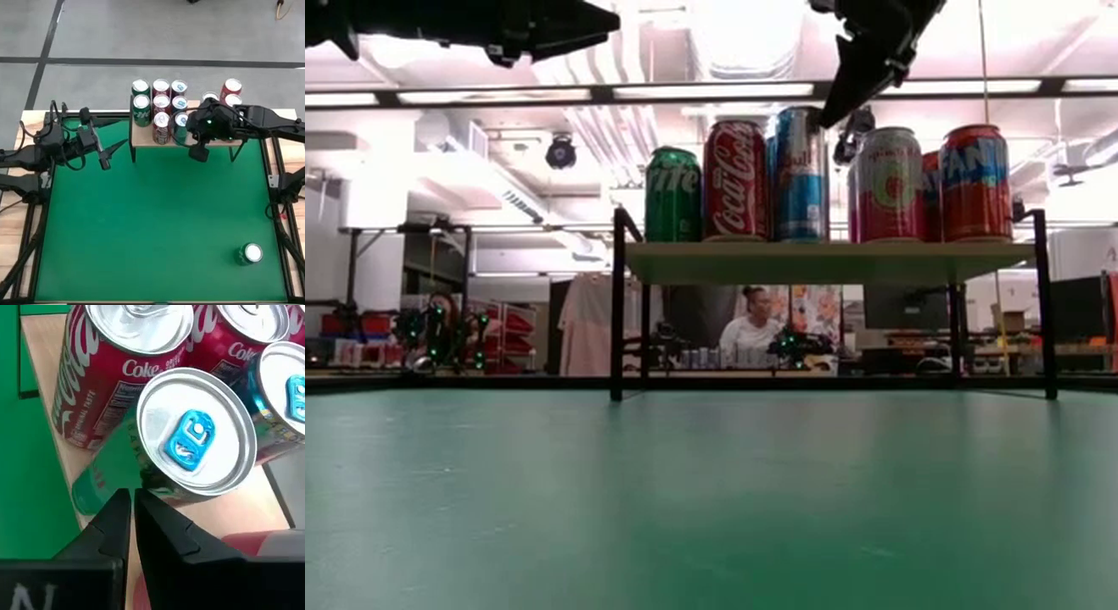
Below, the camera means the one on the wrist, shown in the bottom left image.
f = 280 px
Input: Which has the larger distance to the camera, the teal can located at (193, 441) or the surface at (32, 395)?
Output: surface at (32, 395)
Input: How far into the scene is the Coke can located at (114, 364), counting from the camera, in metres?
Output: 0.123
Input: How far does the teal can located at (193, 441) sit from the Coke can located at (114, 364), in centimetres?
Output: 5.1
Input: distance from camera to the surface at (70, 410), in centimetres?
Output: 17.0
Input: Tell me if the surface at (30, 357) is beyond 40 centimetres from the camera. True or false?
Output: false
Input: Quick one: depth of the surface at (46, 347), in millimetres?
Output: 236
